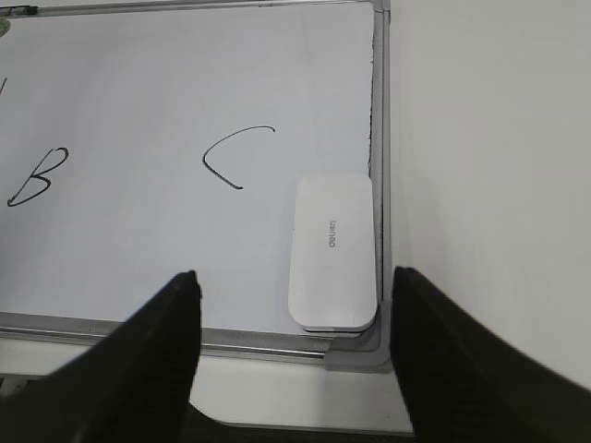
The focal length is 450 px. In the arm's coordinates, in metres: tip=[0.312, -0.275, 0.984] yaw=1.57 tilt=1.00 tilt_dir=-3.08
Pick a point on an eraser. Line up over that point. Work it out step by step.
Eraser: at (333, 251)
Spot straight below the gripper: (319, 418)
Error right in the picture ≈ 0.017 m
Error up in the picture ≈ 0.107 m
Picture right, in the arm's axes = (cos(yaw), sin(yaw)) = (cos(1.57), sin(1.57)) = (0.001, 1.000)
Picture up, in the arm's axes = (-sin(yaw), cos(yaw)) = (-1.000, 0.001)
Move = error right × picture right + error up × picture up = 0.017 × (0.001, 1.000) + 0.107 × (-1.000, 0.001) = (-0.107, 0.017) m
Target = tip + move = (0.312, -0.275) + (-0.107, 0.017) = (0.205, -0.258) m
Distance to move = √((-0.107)² + 0.017²) = 0.108 m
Already lined up (within 0.02 m)? 0.108 ≥ 0.02, so no
